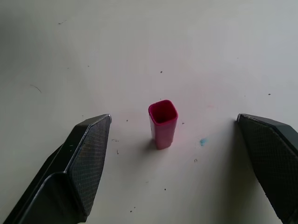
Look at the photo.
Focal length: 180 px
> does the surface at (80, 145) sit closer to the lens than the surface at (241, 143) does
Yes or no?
Yes
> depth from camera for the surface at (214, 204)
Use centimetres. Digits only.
8.6
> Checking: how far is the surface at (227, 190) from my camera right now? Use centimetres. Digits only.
8.9
